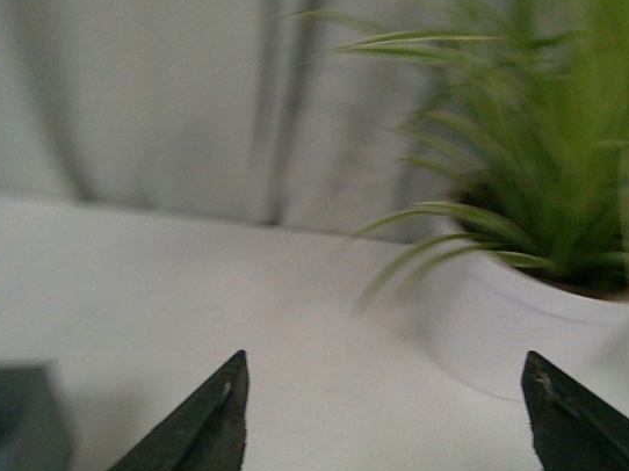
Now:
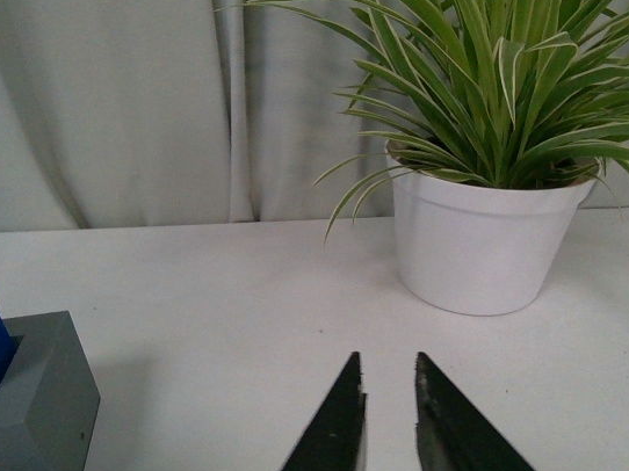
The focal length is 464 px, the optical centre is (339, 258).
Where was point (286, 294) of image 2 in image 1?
[298, 332]
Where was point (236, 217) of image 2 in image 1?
[252, 218]
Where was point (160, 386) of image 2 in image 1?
hidden
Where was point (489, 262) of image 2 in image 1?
hidden
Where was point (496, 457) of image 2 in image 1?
on the gripper
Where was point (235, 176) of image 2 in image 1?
[260, 180]
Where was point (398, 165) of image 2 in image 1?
[458, 233]
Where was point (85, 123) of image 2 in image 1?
[102, 94]
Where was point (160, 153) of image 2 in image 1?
[182, 141]
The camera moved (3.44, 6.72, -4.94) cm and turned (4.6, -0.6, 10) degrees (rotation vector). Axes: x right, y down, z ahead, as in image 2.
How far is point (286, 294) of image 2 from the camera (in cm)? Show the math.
Same point in image 1: (298, 332)
Lens distortion: small
Without the rotation = (298, 332) rotated by (-4.6, 0.6, -10) degrees = (319, 376)
Parallax in y = 376 - 294 = 82 px
Pixels from centre = 376 - 258 = 118 px
Depth = (focal length * move down - pixels from centre * move ahead) / parallax = (464 * 6.72 - 118 * (-4.94)) / 82 = (3118.08 - (-582.92)) / 82 = 3701 / 82 = 45.1 cm
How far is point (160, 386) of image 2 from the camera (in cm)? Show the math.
Same point in image 1: hidden, so can't triangulate
Estimated depth ~ 34.4 cm
